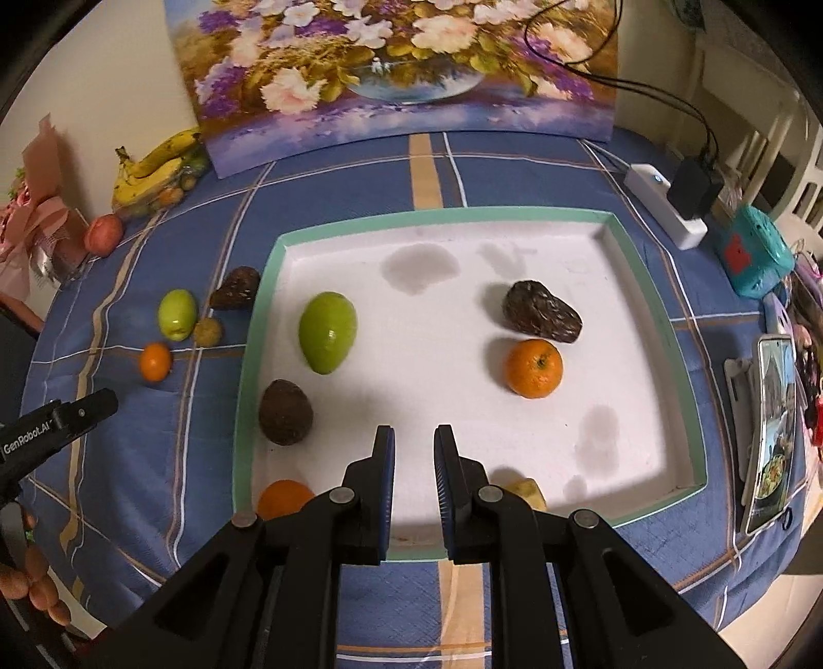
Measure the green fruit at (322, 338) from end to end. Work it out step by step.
True span ≈ 4.8 cm
Endpoints: (309, 365), (343, 296)
Apparent span = sqrt((343 - 309)^2 + (365 - 296)^2) = 77 px
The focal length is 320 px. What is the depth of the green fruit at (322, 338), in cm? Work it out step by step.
Depth = focal length * true span / apparent span = 320 * 4.8 / 77 = 19.9 cm
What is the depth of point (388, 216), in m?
0.23
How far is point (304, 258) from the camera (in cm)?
25.0
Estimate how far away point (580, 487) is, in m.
0.16
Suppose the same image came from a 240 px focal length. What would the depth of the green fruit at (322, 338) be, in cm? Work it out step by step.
Depth = focal length * true span / apparent span = 240 * 4.8 / 77 = 15.0 cm
